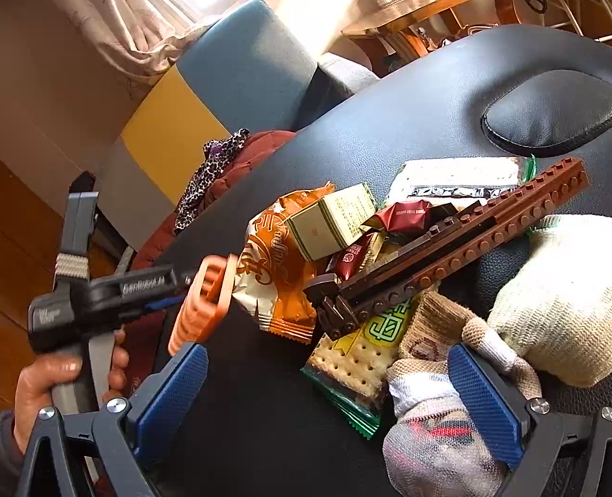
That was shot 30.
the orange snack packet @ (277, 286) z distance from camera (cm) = 20.4
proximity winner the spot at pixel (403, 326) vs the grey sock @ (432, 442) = grey sock @ (432, 442)
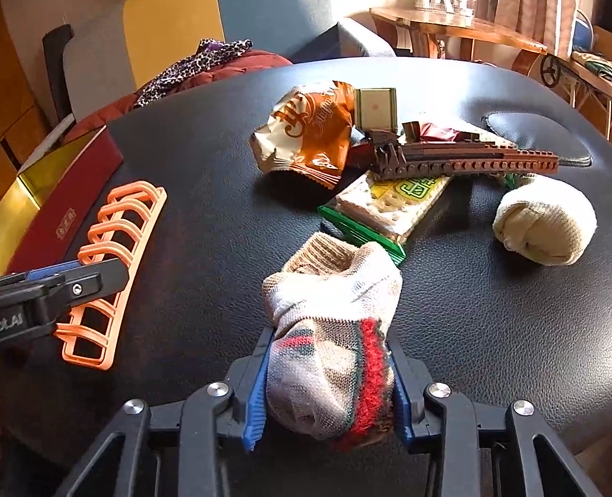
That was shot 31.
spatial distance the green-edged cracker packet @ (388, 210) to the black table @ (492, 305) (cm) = 8.1
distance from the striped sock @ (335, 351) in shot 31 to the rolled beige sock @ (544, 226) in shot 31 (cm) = 13.2
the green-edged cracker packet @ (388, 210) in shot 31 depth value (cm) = 16.1
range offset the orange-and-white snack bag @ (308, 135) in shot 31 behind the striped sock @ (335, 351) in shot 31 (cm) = 11.7
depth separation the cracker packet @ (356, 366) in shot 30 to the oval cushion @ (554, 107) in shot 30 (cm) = 2.2
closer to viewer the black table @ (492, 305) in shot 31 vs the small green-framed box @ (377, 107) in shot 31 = black table
